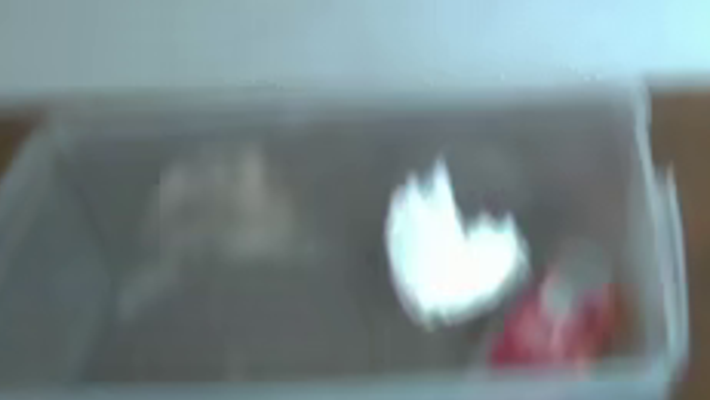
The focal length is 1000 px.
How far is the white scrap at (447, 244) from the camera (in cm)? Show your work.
Actual size ≈ 8.3 cm
Edges: (410, 176), (483, 308)
Apparent size = sqrt((483 - 410)^2 + (308 - 176)^2) = 151 px
Distance from the camera = focal length * actual size / apparent size = 1000 * 8.3 / 151 = 55.0 cm
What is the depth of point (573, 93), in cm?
50.2
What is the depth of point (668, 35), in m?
0.648
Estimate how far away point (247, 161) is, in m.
0.545
